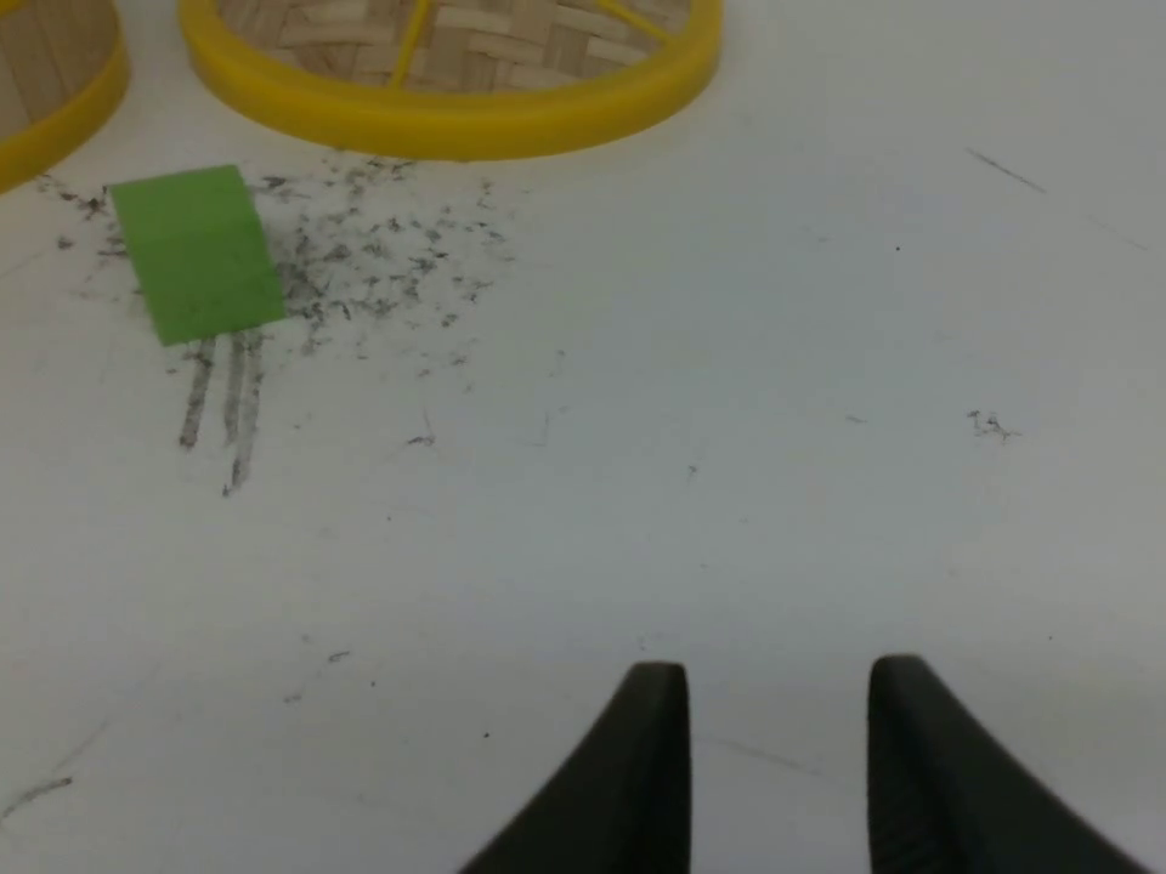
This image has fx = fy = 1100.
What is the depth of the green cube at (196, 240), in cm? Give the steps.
Real size ≈ 3.9 cm
Edge pixels: (178, 174), (221, 332)
Size in pixels = √((221 - 178)² + (332 - 174)²) = 164 px
Depth = focal length · real size / size in pixels = 1100 · 3.9 / 164 = 26.2 cm
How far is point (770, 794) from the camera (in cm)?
20.8
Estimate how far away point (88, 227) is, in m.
0.31
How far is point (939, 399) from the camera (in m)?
0.28
